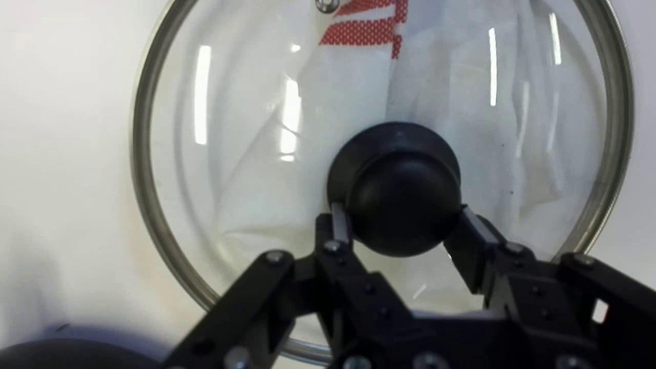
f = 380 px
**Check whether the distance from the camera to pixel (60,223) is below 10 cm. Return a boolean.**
false

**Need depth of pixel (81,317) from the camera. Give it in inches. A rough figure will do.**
approx. 11 in

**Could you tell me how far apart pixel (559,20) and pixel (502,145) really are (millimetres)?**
approx. 66 mm

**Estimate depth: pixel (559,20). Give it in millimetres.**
approx. 186 mm

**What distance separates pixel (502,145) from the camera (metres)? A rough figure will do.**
approx. 0.20 m

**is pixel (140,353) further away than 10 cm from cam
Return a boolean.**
true

